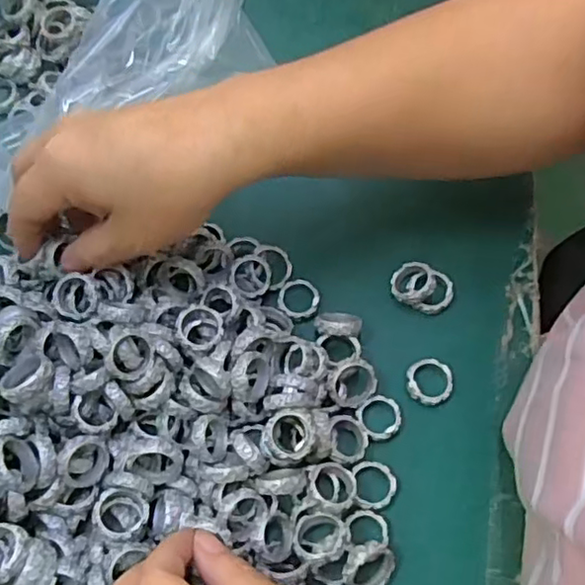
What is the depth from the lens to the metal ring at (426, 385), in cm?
33.5
